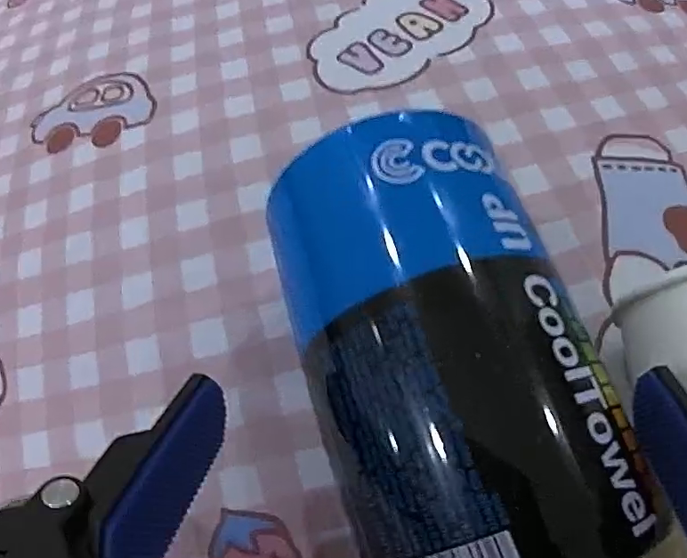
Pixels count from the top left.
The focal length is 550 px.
- Looking at this photo, what's the depth of the spot at pixel (620, 19), in millimeters?
- 220 millimetres
- Depth comparison between the pink checked tablecloth at pixel (243, 6) and the blue-and-black can at pixel (467, 370): which is farther?
- the pink checked tablecloth
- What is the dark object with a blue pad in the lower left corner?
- It is one of the gripper's fingers.
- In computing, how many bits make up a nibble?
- Four bits
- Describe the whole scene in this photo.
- A shiny blue and black cylinder labelled CoolTowel lies on a pink and white checked cloth decorated with cartoon drawings. Dark gripper fingers with blue pads reach in from the lower left and right. Part of a white object shows at the right edge.
- Which of the spot at pixel (225, 78) and the spot at pixel (112, 352) is at the greater distance from the camera?
- the spot at pixel (225, 78)
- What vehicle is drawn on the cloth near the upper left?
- A small car
